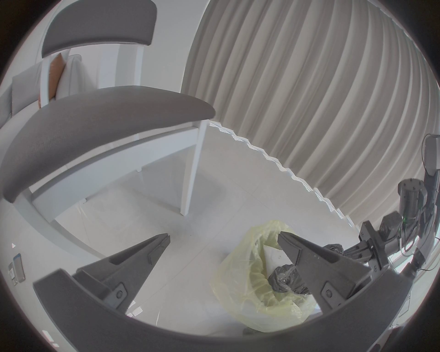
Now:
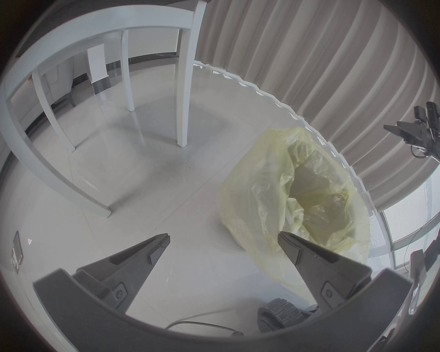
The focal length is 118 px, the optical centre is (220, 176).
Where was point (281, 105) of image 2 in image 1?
[270, 158]
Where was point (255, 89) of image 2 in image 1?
[247, 143]
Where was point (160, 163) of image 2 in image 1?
[165, 230]
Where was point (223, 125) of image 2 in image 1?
[218, 190]
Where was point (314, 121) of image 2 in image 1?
[301, 170]
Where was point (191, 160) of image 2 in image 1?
[191, 228]
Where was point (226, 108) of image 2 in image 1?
[221, 170]
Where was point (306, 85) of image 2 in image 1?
[292, 139]
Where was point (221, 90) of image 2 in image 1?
[216, 149]
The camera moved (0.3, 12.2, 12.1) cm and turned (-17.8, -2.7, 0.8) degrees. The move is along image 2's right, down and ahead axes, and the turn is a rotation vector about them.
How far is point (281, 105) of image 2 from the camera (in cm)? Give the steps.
Same point in image 1: (270, 158)
Lens distortion: too large to triangulate
Estimated depth ≈ 97.9 cm
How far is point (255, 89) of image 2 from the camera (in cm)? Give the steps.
Same point in image 1: (247, 143)
Lens distortion: too large to triangulate
Estimated depth ≈ 103.6 cm
